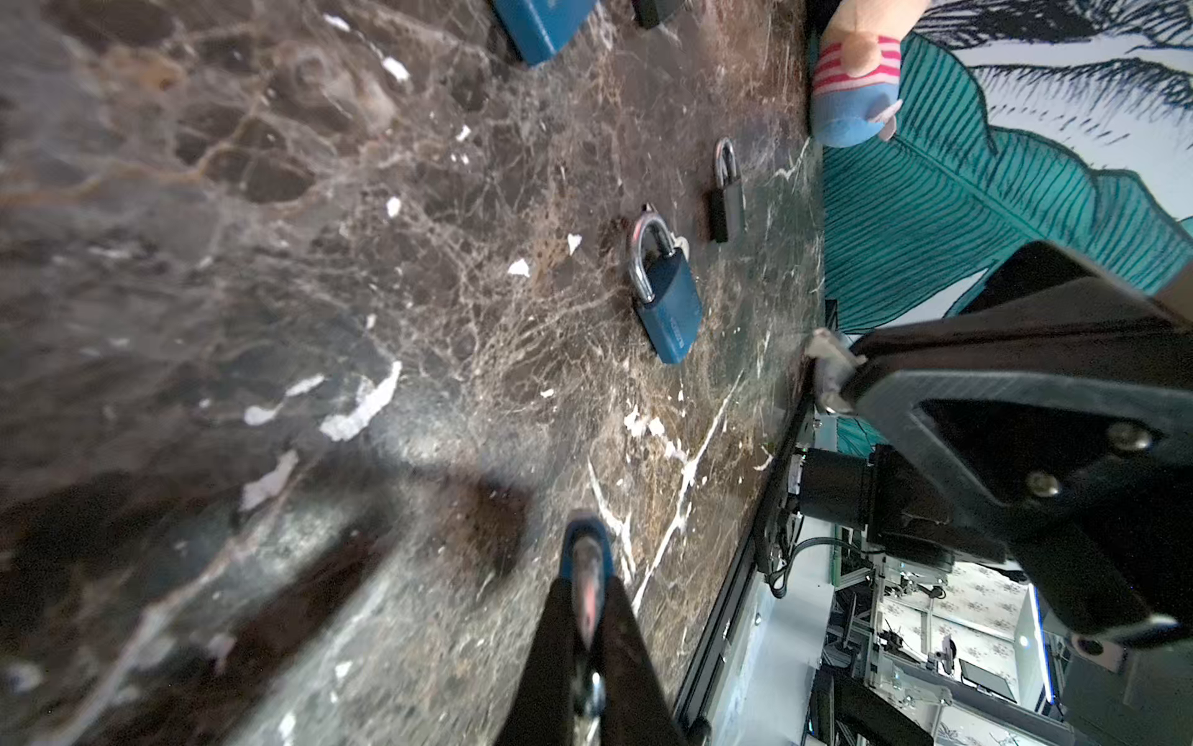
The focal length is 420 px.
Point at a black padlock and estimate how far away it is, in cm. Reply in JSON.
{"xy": [727, 203], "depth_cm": 23.4}
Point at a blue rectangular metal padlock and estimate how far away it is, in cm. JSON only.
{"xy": [536, 37], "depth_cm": 11.4}
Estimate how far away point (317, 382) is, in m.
0.088
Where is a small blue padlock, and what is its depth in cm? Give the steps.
Position in the image: (668, 309)
Edges: (642, 214), (683, 359)
Span in the image = √((683 - 642)² + (359 - 214)²) = 151 px
Actual span ≈ 6.4 cm
Depth = focal length · actual span / span in the image = 420 · 6.4 / 151 = 17.8 cm
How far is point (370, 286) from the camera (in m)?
0.095
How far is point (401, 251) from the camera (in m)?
0.100
